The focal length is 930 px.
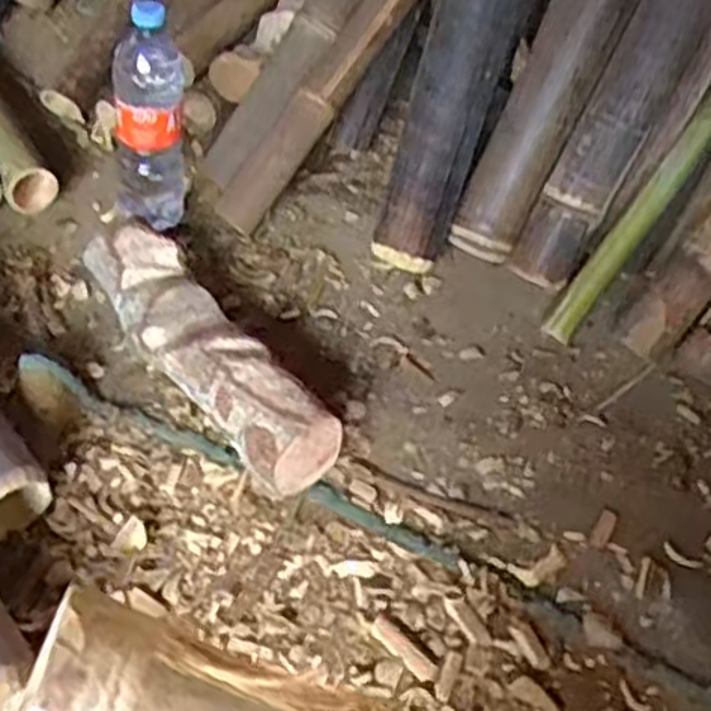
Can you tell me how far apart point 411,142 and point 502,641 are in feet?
1.43

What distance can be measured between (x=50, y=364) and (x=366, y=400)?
263 mm

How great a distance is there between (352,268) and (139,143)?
24.2cm

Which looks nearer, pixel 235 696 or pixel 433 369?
pixel 235 696

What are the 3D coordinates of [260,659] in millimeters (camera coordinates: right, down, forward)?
(-64, 202, 646)

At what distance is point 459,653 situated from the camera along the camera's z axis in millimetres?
661

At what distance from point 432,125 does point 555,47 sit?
5.93 inches

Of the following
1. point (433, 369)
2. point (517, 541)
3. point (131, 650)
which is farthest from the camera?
point (433, 369)

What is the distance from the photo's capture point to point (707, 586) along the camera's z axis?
28.16 inches

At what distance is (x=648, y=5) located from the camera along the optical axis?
2.621 ft

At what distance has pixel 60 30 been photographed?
1.25 meters

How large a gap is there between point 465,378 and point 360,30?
0.37 meters

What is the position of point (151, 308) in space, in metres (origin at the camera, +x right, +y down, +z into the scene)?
(-0.174, -0.040, 0.788)

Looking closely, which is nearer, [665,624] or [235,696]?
[235,696]

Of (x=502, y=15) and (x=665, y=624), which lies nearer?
(x=665, y=624)

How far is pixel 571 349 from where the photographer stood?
2.828ft

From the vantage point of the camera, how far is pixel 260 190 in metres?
0.94

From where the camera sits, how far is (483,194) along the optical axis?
900 millimetres

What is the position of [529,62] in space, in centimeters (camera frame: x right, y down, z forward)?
(17.6, -29.6, 92.6)

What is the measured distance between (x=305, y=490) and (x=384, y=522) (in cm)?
6.4

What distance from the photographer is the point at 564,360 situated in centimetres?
85.3

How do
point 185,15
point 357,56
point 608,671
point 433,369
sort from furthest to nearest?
1. point 185,15
2. point 357,56
3. point 433,369
4. point 608,671

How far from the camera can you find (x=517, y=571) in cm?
71.2
